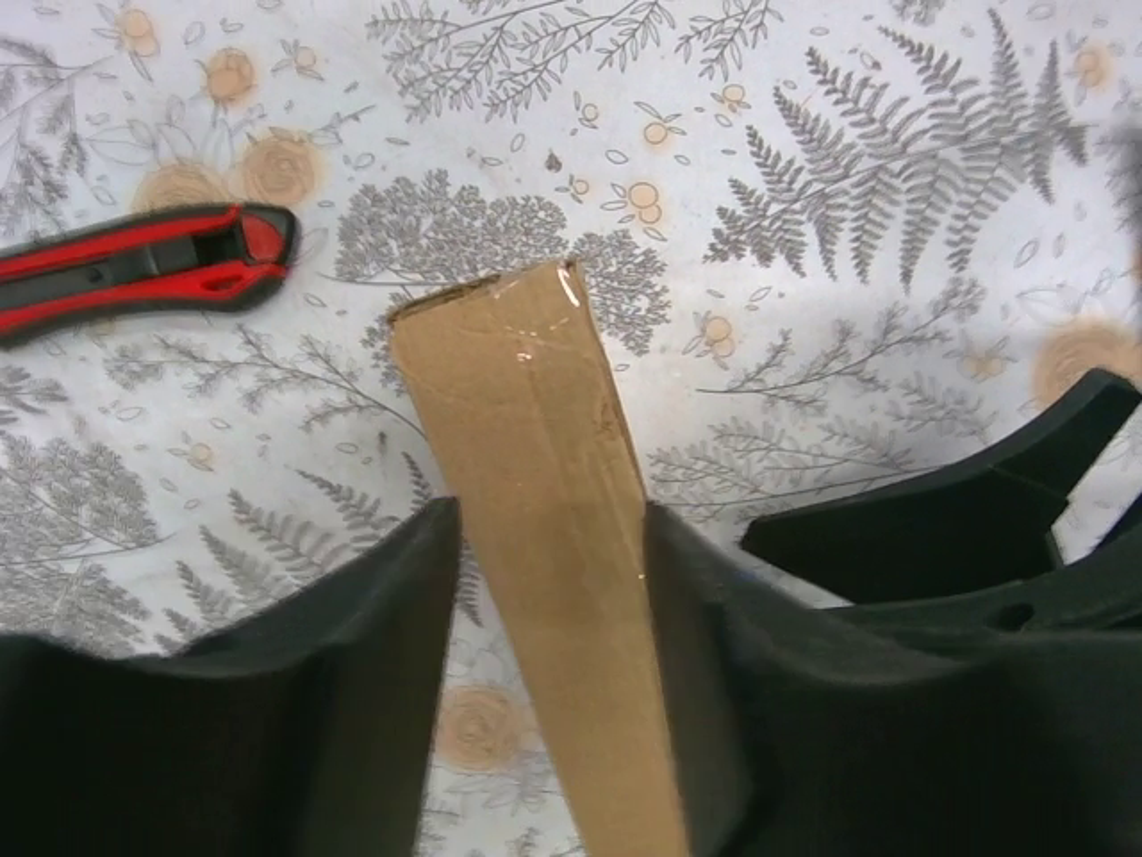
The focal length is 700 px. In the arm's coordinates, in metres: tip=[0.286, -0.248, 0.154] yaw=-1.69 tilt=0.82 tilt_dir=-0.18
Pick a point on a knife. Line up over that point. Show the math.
Knife: at (197, 257)
Where the gripper would land: (544, 494)
Error right in the picture: about -0.124 m
Error up in the picture: about 0.076 m
Picture right, in the arm's axes = (cos(yaw), sin(yaw)) = (cos(-1.69), sin(-1.69)) = (-0.119, -0.993)
Picture up, in the arm's axes = (-sin(yaw), cos(yaw)) = (0.993, -0.119)
Move = error right * picture right + error up * picture up = -0.124 * (-0.119, -0.993) + 0.076 * (0.993, -0.119) = (0.090, 0.114) m
Target = tip + move = (0.286, -0.248) + (0.090, 0.114) = (0.376, -0.134) m
Length of the move = sqrt(0.090^2 + 0.114^2) = 0.145 m
Lined up already (within 0.02 m)? 0.145 >= 0.02, so no
